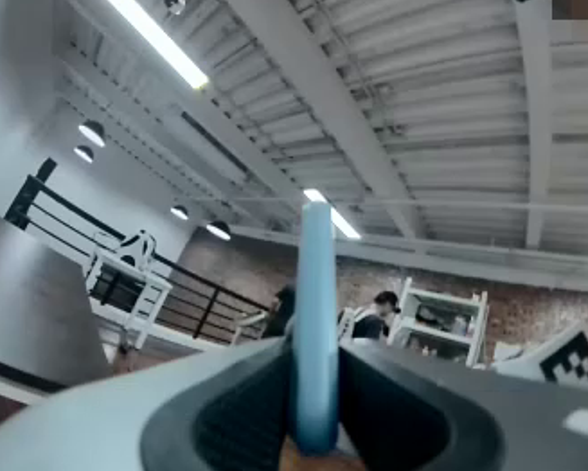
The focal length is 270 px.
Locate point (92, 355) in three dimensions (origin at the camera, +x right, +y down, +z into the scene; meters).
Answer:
(-0.432, 0.265, 0.494)

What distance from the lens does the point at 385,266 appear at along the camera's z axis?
14.057 ft

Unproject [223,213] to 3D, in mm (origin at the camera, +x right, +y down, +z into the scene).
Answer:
(-1500, -470, 5685)

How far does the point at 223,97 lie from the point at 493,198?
3.337 meters

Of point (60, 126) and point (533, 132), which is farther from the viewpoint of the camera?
point (60, 126)

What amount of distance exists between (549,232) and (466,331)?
151.2cm

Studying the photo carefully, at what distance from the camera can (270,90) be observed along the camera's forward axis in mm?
2534

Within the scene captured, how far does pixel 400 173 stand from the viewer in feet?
9.720

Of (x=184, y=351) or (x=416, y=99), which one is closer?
(x=416, y=99)

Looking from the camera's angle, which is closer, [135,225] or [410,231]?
[410,231]

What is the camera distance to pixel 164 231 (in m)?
5.597

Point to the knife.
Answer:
[311,319]

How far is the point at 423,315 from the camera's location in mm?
3462

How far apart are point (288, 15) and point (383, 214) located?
3.025 metres

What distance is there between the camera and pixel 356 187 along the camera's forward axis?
3.591m

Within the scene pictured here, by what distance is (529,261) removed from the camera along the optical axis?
2.831 metres

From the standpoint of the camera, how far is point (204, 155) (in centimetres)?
392.5

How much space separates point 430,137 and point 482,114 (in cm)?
56.2
